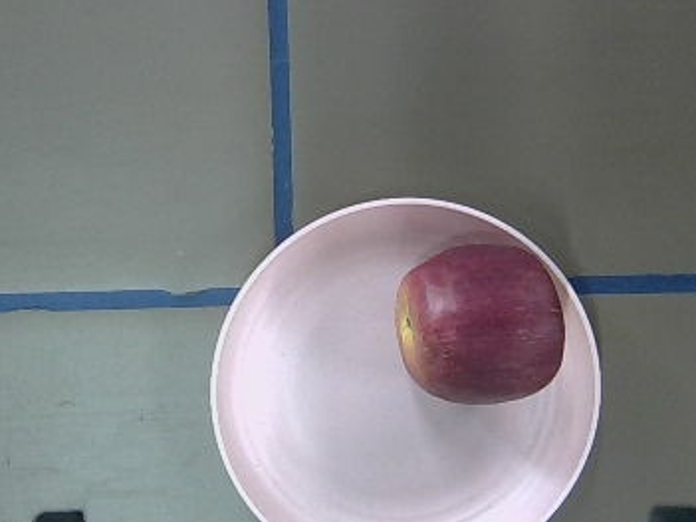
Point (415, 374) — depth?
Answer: Looks like 44.3 cm.
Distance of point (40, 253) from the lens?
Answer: It's 48.1 cm away.
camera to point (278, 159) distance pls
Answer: Its depth is about 48.6 cm.
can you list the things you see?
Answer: there's a red apple, a pale pink bowl, and strips of blue tape on a grayish surface.
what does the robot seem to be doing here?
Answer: moving fruit in or out of a dish
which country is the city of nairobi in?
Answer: nairobi is in kenya.
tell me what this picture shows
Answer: it's a top-down view of a red apple sitting in a pale pink bowl on a grayish surface marked with blue tape.
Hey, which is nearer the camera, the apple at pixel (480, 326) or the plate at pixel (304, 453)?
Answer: The apple, I think.
